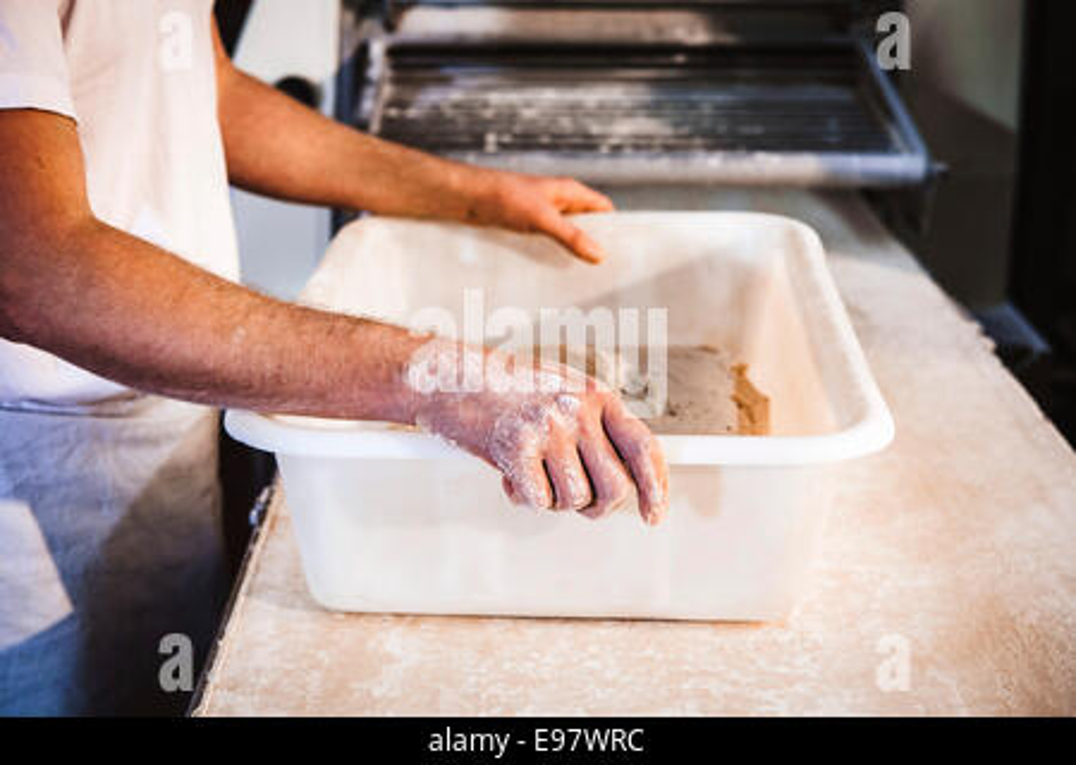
Of the surface at x=902, y=319 and the surface at x=503, y=553, the one farther from the camera is the surface at x=902, y=319.
The z-distance from the camera to the white plastic tub at pixel x=577, y=562 is 893 millimetres.
The real-world distance between the white plastic tub at pixel x=577, y=562 and the surface at x=902, y=319 is approximately 532 millimetres.
